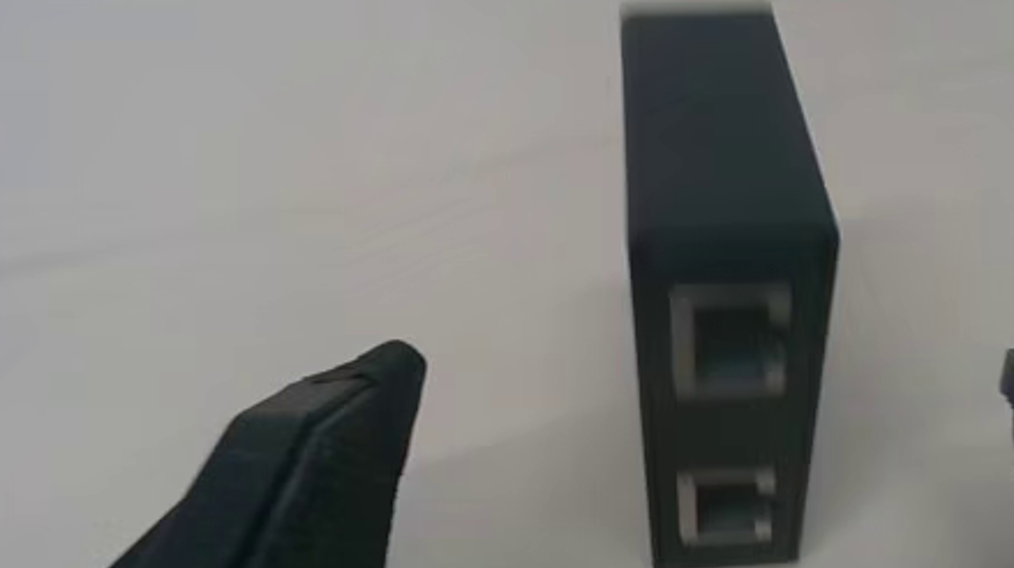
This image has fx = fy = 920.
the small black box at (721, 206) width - 1.9 centimeters
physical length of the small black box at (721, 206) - 7.2 centimeters
